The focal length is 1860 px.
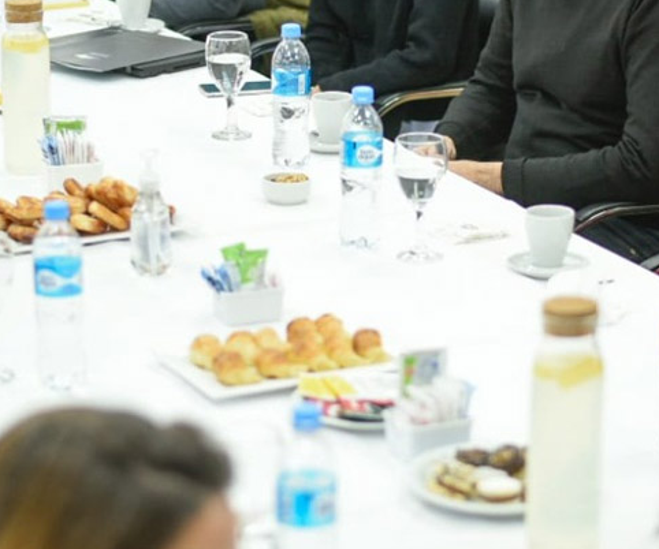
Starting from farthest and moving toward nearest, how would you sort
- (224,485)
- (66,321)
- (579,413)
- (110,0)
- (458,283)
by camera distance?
1. (110,0)
2. (458,283)
3. (66,321)
4. (579,413)
5. (224,485)

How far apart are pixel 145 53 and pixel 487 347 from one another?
1.72 meters

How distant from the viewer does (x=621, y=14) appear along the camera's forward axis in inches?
133

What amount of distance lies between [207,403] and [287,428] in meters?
0.12

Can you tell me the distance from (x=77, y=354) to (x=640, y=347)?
2.27 feet

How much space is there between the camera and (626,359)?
226 cm

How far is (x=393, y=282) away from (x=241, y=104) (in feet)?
3.60

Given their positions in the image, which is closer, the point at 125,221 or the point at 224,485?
the point at 224,485

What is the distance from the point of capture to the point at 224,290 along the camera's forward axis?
2.32m

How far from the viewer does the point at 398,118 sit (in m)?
4.19

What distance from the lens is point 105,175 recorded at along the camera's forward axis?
298 centimetres

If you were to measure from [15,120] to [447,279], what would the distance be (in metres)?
0.88

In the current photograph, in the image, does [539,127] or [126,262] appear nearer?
[126,262]

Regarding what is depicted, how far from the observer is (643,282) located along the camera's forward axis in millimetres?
2542

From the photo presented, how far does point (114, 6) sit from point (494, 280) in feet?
7.09

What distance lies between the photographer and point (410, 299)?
2455mm

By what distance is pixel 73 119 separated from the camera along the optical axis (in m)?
2.84

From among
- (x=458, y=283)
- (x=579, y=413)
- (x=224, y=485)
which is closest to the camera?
(x=224, y=485)

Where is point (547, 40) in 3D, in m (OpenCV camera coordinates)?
(0.42, -0.45, 3.56)

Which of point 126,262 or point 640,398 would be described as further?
point 126,262

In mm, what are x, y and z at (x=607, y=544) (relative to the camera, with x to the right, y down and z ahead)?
(263, 255, 1768)

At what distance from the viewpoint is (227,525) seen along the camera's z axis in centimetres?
104

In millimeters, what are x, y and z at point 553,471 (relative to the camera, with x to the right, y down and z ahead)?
(205, 181, 1715)
